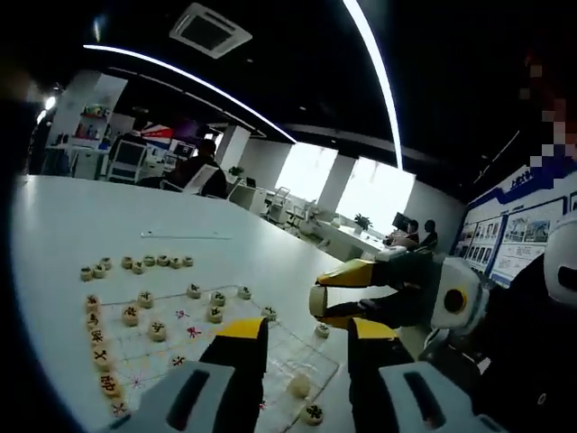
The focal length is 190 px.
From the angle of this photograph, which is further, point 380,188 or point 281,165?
point 281,165

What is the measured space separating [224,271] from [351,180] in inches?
183.75

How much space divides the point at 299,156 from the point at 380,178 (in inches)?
95.62

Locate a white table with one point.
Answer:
(108, 216)

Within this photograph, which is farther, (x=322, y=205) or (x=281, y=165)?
(x=281, y=165)

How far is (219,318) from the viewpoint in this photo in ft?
0.785

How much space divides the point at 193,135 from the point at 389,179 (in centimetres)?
428.3

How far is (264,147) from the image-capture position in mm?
5805

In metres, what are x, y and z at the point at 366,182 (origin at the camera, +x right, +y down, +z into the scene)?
(1.580, -1.260, 4.450)

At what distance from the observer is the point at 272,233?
85.9 centimetres

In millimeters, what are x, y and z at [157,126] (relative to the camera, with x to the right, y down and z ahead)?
(-4431, -3231, 3786)

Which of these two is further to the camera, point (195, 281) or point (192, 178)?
point (192, 178)

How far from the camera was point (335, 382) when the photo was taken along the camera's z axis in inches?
7.90

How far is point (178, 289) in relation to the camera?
0.848 feet

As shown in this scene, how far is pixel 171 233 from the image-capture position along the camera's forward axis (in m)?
0.431

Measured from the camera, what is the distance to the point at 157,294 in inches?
8.65

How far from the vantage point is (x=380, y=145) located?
351.8 cm

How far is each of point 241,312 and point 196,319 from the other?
8.2 centimetres
